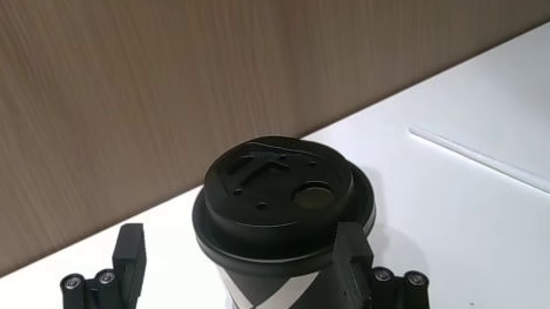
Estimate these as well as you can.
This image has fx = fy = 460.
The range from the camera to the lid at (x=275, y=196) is 8 in.
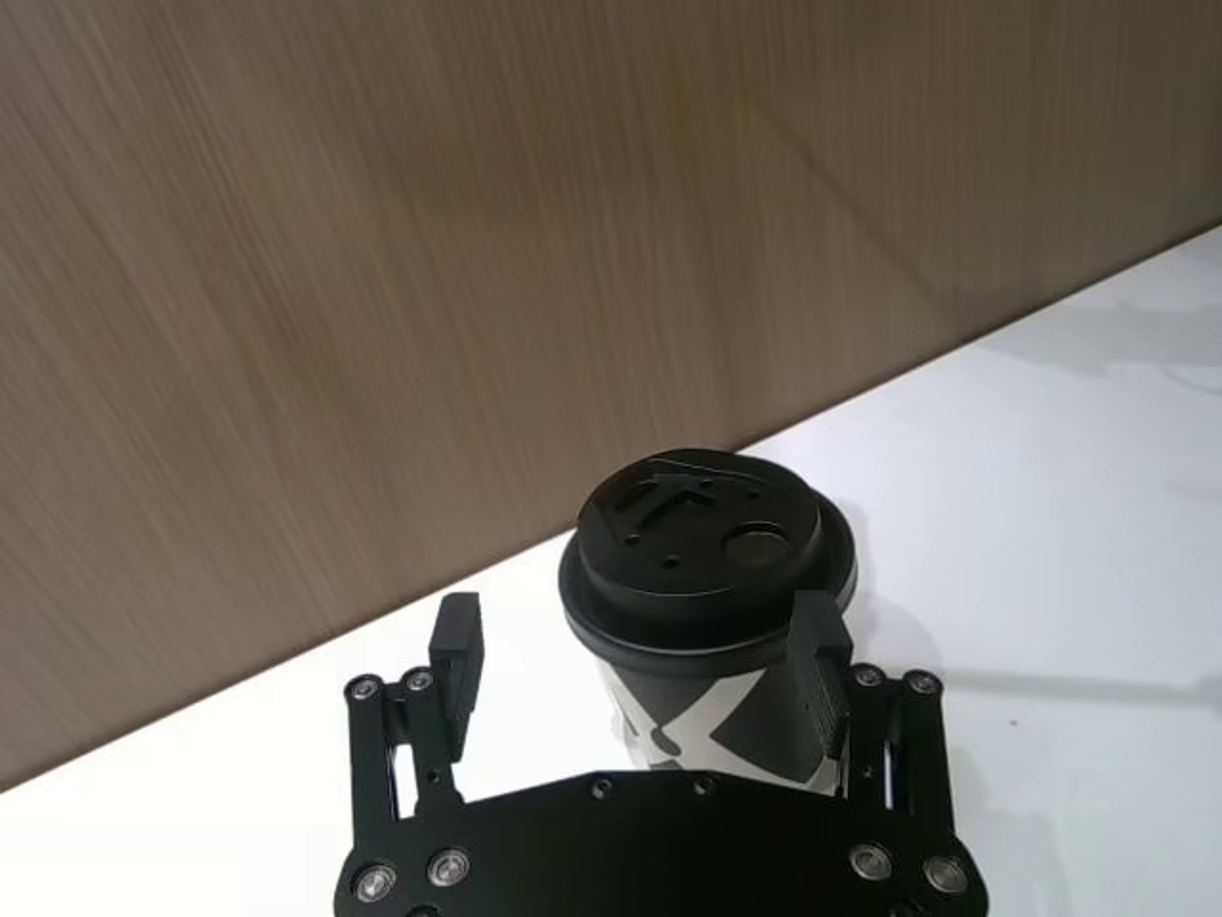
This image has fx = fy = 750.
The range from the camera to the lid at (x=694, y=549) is 8 in.
